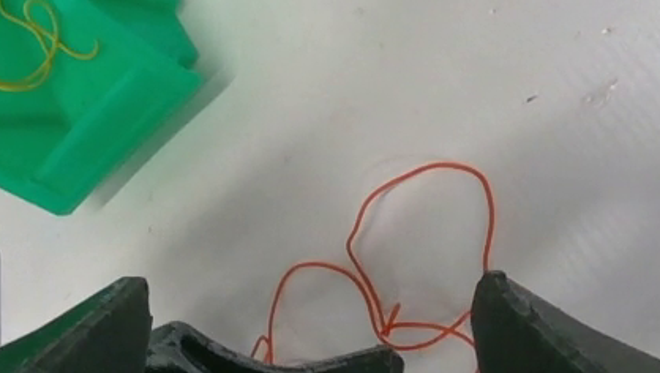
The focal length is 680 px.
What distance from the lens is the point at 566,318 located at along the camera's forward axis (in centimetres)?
11.3

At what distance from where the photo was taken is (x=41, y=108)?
383 mm

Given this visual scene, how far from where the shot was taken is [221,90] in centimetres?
34.1

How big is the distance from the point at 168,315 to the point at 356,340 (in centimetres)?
11.7

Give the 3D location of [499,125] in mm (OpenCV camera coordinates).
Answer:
(67, -25, 275)

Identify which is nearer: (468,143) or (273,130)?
(468,143)

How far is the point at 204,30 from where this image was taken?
34.3 cm

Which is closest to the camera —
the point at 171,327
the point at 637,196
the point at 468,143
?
the point at 171,327

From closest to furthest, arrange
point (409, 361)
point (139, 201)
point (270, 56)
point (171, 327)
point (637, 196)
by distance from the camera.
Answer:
point (171, 327) < point (637, 196) < point (409, 361) < point (270, 56) < point (139, 201)

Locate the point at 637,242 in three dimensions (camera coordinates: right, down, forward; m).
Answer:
(0.113, 0.021, 0.253)

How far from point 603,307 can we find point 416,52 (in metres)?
0.127

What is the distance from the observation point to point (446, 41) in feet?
0.928

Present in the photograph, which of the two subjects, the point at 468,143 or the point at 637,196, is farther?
the point at 468,143

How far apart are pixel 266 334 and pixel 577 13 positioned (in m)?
0.205

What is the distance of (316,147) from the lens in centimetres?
31.7

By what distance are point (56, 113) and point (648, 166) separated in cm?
31.2

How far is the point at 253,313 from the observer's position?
13.49 inches

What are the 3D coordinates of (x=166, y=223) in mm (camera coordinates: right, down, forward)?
(-91, 20, 367)

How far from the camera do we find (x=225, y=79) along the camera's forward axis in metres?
0.340

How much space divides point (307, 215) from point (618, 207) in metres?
0.137

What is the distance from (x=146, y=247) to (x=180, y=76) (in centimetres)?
11.2

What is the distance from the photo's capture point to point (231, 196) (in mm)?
344
